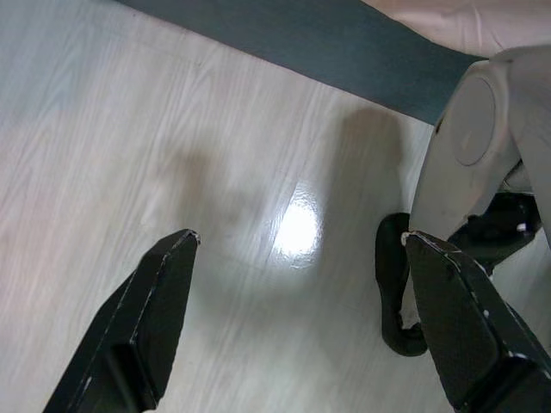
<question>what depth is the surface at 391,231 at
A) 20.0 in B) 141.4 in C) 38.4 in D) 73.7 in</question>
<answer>A</answer>
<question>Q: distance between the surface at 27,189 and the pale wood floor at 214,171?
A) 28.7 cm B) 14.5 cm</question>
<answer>A</answer>
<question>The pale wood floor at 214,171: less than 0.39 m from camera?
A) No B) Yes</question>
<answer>A</answer>
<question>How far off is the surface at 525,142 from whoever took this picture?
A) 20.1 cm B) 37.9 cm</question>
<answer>A</answer>
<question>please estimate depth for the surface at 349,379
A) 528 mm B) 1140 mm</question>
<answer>A</answer>
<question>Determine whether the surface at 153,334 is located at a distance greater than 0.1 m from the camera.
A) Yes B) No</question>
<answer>B</answer>
